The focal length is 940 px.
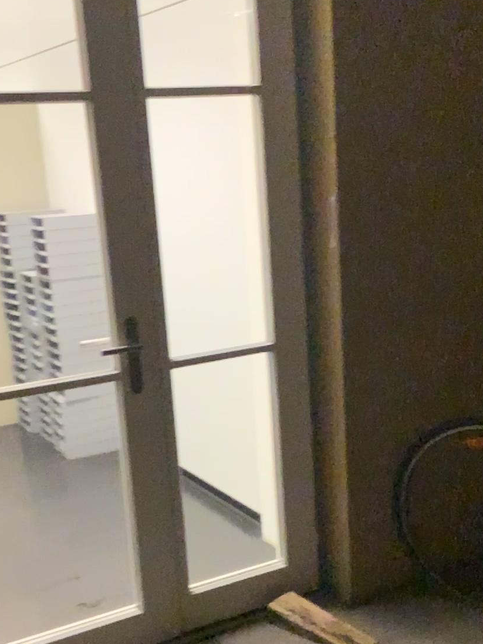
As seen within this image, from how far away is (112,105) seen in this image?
2654 millimetres

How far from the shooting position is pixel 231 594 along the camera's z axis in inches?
121

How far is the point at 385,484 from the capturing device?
315cm

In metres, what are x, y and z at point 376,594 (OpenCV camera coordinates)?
(0.46, 0.93, 3.15)

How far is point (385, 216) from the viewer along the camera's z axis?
9.78 ft

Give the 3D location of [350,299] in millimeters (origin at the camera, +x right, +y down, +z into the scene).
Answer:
(344, -70, 2971)

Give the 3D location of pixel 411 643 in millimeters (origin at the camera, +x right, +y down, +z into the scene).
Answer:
(532, 1001, 2852)

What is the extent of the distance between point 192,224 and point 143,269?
4.18ft

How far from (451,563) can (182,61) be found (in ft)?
7.55

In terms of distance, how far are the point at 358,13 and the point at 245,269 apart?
1159 mm

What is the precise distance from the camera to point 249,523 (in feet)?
11.7

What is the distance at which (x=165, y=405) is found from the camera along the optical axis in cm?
287

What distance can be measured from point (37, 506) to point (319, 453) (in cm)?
164

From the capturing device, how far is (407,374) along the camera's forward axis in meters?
3.13

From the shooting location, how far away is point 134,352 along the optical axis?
9.22 ft

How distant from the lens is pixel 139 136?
8.86 ft
